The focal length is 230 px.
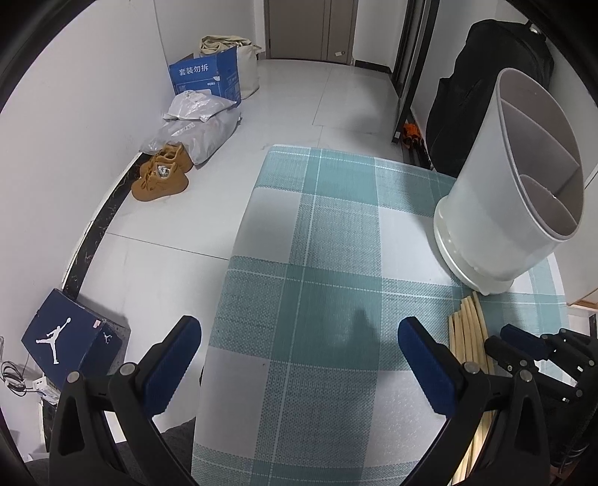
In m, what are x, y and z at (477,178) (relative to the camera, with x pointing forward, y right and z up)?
(0.119, 0.125, 0.054)

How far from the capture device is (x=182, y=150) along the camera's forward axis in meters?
0.738

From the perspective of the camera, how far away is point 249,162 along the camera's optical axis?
2.737 ft

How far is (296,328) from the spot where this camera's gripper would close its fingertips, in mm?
25

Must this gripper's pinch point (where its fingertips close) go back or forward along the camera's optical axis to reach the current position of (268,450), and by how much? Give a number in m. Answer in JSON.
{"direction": "back", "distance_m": 0.022}

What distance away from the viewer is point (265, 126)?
96.9 cm

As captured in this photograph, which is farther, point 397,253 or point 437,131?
point 437,131

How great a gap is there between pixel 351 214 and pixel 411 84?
87.7 centimetres

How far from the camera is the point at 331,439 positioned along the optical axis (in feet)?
0.372

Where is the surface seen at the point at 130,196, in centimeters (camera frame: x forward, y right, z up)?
(75.9, -70.5, 24.7)

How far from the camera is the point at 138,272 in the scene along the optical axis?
0.607 metres

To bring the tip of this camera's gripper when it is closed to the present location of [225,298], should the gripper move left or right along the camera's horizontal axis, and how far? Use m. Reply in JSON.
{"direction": "left", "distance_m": 0.052}

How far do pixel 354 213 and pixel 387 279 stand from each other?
66 millimetres

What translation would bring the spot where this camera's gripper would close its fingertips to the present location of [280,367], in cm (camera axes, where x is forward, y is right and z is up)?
(0.7, -1.1, -3.8)

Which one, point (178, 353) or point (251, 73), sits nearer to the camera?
point (178, 353)

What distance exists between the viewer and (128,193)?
76.2cm

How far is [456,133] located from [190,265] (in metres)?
0.759

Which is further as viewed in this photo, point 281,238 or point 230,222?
point 230,222

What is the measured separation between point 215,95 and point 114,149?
1.722 feet

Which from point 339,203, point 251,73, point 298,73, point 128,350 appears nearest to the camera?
point 339,203

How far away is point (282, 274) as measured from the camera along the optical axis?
0.169 meters

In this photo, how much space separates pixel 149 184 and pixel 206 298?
493 millimetres

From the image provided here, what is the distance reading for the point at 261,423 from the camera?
0.387 ft

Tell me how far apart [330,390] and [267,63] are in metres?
2.412

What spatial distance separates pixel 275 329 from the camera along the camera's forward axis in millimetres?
150

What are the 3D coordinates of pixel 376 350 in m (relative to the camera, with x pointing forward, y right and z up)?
(0.144, 0.054, -0.065)

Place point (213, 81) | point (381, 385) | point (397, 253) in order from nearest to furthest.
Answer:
point (381, 385), point (397, 253), point (213, 81)
